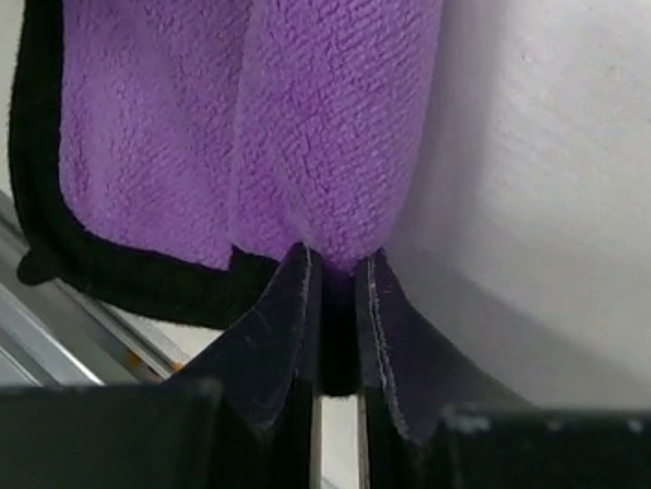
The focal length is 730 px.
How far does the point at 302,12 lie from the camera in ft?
0.418

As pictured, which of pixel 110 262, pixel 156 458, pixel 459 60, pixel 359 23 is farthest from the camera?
pixel 110 262

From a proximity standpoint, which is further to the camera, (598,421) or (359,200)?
(359,200)

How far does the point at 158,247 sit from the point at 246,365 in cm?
9.1

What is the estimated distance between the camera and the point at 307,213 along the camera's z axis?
0.446ft

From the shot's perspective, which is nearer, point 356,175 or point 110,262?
point 356,175

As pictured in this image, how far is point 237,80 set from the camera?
0.496 ft

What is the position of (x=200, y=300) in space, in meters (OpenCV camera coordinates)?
(-0.028, 0.012, 0.167)

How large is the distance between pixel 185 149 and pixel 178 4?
0.031 meters

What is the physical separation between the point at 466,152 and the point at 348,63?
37 millimetres

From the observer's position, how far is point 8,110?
19.7 centimetres

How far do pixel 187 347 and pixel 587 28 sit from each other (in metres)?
0.130

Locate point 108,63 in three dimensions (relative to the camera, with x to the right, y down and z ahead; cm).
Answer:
(-5.2, -4.3, 17.1)

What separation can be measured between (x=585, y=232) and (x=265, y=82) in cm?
6.9

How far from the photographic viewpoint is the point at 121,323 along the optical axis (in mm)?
216

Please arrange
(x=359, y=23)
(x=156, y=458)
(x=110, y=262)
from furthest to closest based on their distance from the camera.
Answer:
(x=110, y=262)
(x=359, y=23)
(x=156, y=458)

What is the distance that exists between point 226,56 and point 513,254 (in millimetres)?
73

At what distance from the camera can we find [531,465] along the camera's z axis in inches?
1.28

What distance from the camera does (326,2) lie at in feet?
0.412

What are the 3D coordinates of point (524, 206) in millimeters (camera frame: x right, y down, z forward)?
(41, -8, 148)

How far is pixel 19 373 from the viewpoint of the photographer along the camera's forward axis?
234 mm

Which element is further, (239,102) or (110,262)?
(110,262)

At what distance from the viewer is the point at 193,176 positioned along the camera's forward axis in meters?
0.162
